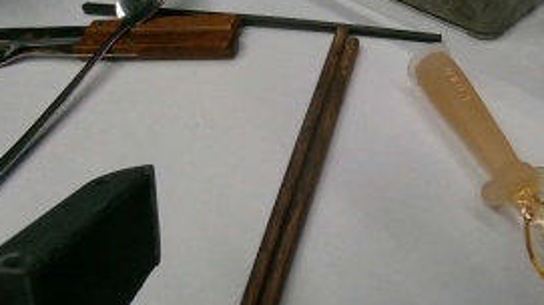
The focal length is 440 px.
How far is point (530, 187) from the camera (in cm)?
15.0
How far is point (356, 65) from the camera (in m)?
0.220
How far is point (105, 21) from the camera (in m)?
0.263
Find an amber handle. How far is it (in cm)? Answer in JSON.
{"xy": [193, 37], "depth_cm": 24.1}
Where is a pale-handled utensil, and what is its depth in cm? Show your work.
Location: (516, 185)
Endpoints: (486, 204), (536, 166)
Apparent size = sqrt((536 - 486)^2 + (204 - 166)^2) = 63 px
Physical size ≈ 2.1 cm
Depth = focal length * physical size / apparent size = 440 * 2.1 / 63 = 14.7 cm
